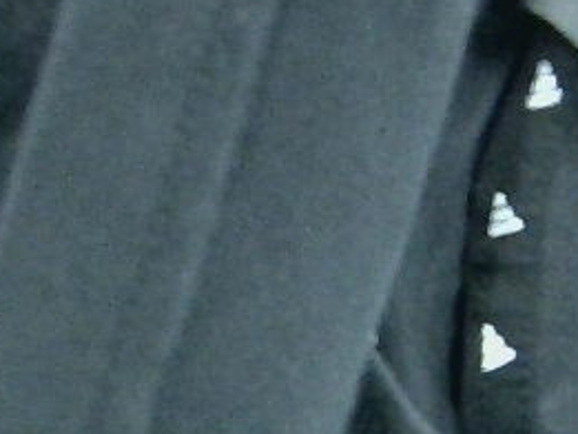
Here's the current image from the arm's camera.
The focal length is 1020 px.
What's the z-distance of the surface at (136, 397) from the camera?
Approx. 117mm.
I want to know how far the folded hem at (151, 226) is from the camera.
Approx. 117mm.
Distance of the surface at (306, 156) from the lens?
Approx. 120mm.
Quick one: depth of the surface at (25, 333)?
Approx. 119mm.
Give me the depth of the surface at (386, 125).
Approx. 123mm.
